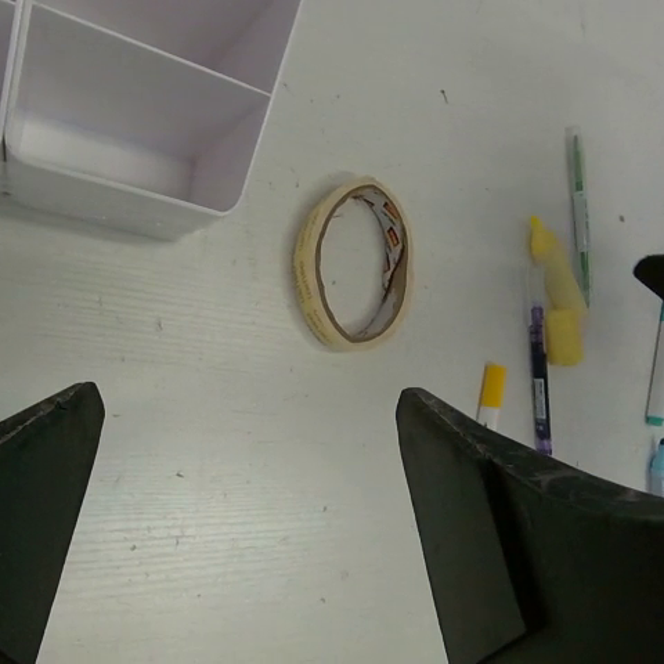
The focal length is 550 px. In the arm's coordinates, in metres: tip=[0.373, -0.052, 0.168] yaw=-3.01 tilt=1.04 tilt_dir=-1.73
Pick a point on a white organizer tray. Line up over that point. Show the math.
White organizer tray: pixel (140, 104)
Going straight down, the gripper lands at: (131, 392)
Gap right in the picture ≈ -0.010 m
Gap up in the picture ≈ 0.126 m
Picture right, in the arm's axes = (cos(yaw), sin(yaw)) = (cos(-3.01), sin(-3.01)) = (-0.991, -0.131)
Picture up, in the arm's axes = (-sin(yaw), cos(yaw)) = (0.131, -0.991)
Move = gap right · picture right + gap up · picture up = -0.010 · (-0.991, -0.131) + 0.126 · (0.131, -0.991) = (0.026, -0.124) m
New position = tip + move = (0.373, -0.052) + (0.026, -0.124) = (0.399, -0.176) m
Distance to move = √(0.026² + (-0.124)²) = 0.127 m
Lined up to begin with (within 0.02 m)? 0.127 ≥ 0.02, so no
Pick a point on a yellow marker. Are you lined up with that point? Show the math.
Yellow marker: pixel (495, 374)
Going straight down, the gripper lands at: (131, 392)
Gap right in the picture ≈ 0.253 m
Gap up in the picture ≈ 0.011 m
Picture right, in the arm's axes = (cos(yaw), sin(yaw)) = (cos(-3.01), sin(-3.01)) = (-0.991, -0.131)
Picture up, in the arm's axes = (-sin(yaw), cos(yaw)) = (0.131, -0.991)
Move = gap right · picture right + gap up · picture up = 0.253 · (-0.991, -0.131) + 0.011 · (0.131, -0.991) = (-0.249, -0.044) m
New position = tip + move = (0.373, -0.052) + (-0.249, -0.044) = (0.124, -0.096) m
Distance to move = √((-0.249)² + (-0.044)²) = 0.253 m
Lined up (within 0.02 m)? 0.253 ≥ 0.02, so no
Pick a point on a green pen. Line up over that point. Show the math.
Green pen: pixel (576, 145)
Going straight down, the gripper lands at: (131, 392)
Gap right in the picture ≈ 0.346 m
Gap up in the picture ≈ 0.195 m
Picture right, in the arm's axes = (cos(yaw), sin(yaw)) = (cos(-3.01), sin(-3.01)) = (-0.991, -0.131)
Picture up, in the arm's axes = (-sin(yaw), cos(yaw)) = (0.131, -0.991)
Move = gap right · picture right + gap up · picture up = 0.346 · (-0.991, -0.131) + 0.195 · (0.131, -0.991) = (-0.317, -0.239) m
New position = tip + move = (0.373, -0.052) + (-0.317, -0.239) = (0.056, -0.291) m
Distance to move = √((-0.317)² + (-0.239)²) = 0.397 m
Lined up to begin with (within 0.02 m)? 0.397 ≥ 0.02, so no
